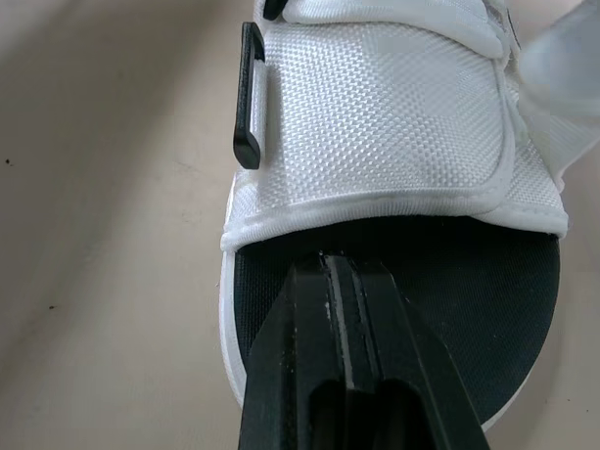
What is the true 3D distance from the point at (24, 8) to the point at (387, 110) (cm)? Answer: 17.8 cm
please estimate depth for the point at (127, 356)
I need it in cm. Answer: 9.7 cm
Is it the case that the point at (346, 58) is closer to the camera than the point at (347, 333)? Yes or no? Answer: no
Depth reading at the point at (533, 124) (cm)? Answer: 10.1 cm
What's the camera's distance to the point at (24, 8) (cm)? Answer: 16.8 cm
Which of the point at (387, 110) and the point at (117, 295) is at the front, depth-wise? Answer: the point at (387, 110)
